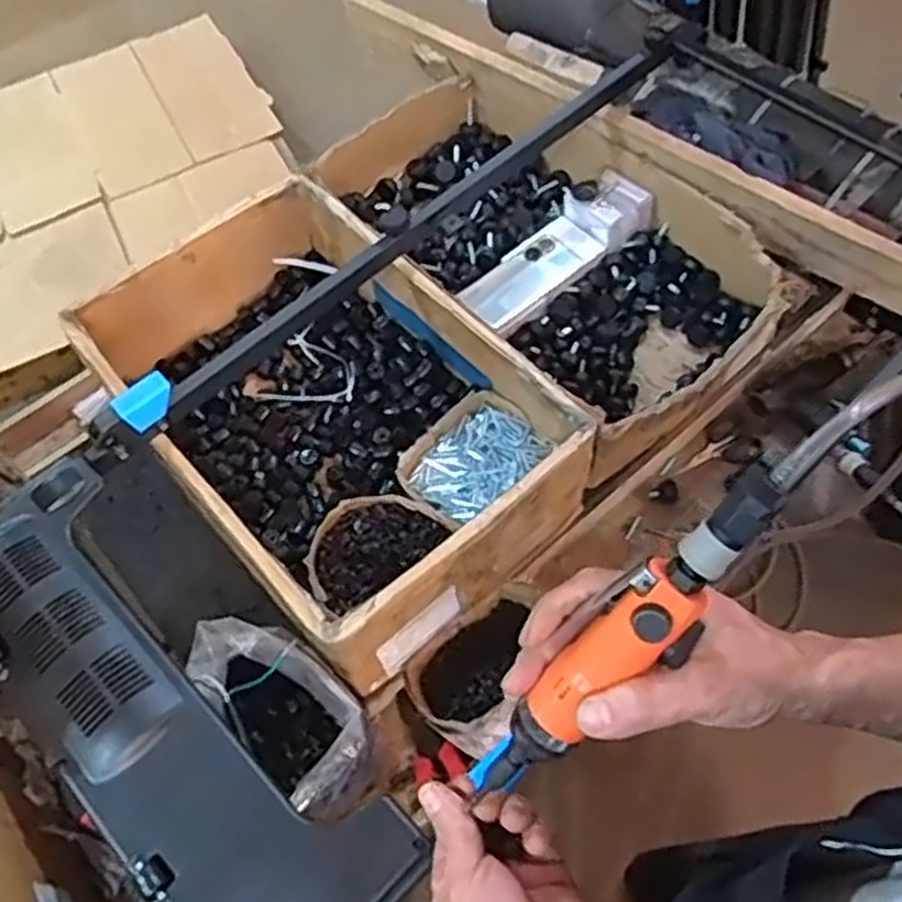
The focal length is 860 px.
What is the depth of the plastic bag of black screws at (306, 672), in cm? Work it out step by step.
Opposite edges: (205, 619), (354, 802)
Physical size parallel to the image plane ≈ 22.1 cm
Size in pixels = √((354 - 205)² + (802 - 619)²) = 236 px
Depth = focal length · physical size / size in pixels = 860 · 22.1 / 236 = 80.5 cm
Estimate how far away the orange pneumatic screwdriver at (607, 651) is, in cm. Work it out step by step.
Opposite edges: (468, 771), (783, 505)
Physical size parallel to the image plane ≈ 22.1 cm
Size in pixels = √((783 - 468)² + (771 - 505)²) = 412 px
Depth = focal length · physical size / size in pixels = 860 · 22.1 / 412 = 46.1 cm
